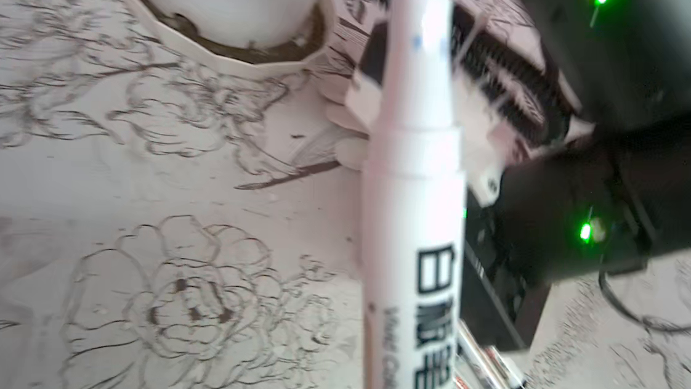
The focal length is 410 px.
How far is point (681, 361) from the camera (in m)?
0.444
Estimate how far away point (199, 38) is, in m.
0.292
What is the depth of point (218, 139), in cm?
27.6
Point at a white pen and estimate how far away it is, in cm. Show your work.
Location: (411, 241)
Opposite edges: (360, 249), (462, 251)
Span in the image = sqrt((462 - 360)^2 + (251 - 249)^2) = 102 px
Actual span ≈ 1.4 cm
Distance from the camera = focal length * actual span / span in the image = 410 * 1.4 / 102 = 5.6 cm
